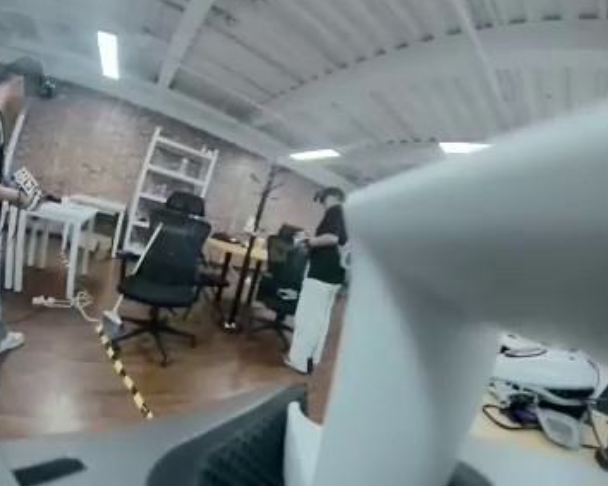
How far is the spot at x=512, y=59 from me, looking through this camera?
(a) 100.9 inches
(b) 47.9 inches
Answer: b
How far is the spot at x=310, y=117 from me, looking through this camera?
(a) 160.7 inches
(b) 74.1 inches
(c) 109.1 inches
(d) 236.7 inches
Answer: a
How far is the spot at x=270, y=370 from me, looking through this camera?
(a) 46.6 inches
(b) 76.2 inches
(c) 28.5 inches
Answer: b
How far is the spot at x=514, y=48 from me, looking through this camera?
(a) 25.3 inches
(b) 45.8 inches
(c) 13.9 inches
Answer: b
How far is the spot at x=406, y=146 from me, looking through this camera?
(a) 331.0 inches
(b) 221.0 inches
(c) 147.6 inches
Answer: c
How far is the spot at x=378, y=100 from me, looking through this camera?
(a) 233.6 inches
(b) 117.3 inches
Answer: b
